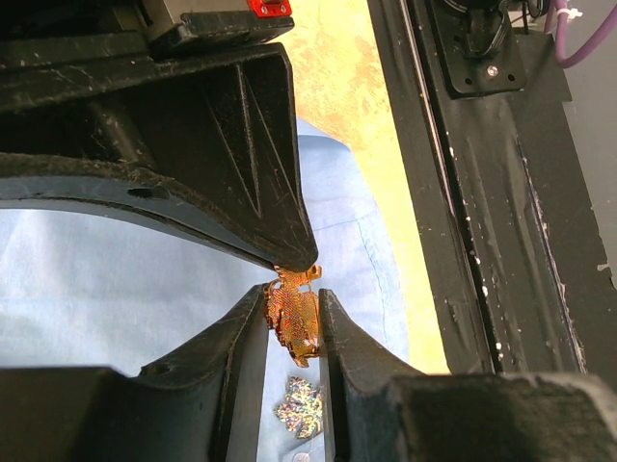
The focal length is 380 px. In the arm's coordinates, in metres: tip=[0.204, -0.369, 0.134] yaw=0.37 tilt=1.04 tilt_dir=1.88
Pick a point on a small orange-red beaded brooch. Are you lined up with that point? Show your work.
Small orange-red beaded brooch: at (292, 310)
Going straight down, the gripper lands at: (293, 295)
Gap right in the image ≈ -0.001 m
Gap up in the image ≈ -0.006 m
Image right, in the arm's axes = (cos(yaw), sin(yaw)) = (cos(0.37), sin(0.37)) = (0.932, 0.362)
Image up, in the arm's axes = (-sin(yaw), cos(yaw)) = (-0.362, 0.932)
Move = gap right × image right + gap up × image up = -0.001 × (0.932, 0.362) + (-0.006) × (-0.362, 0.932) = (0.001, -0.006) m
Target = tip + move = (0.204, -0.369) + (0.001, -0.006) = (0.205, -0.375) m
Length of the move = √(0.001² + (-0.006)²) = 0.006 m
Lined up (within 0.02 m)? 0.006 < 0.02, so yes
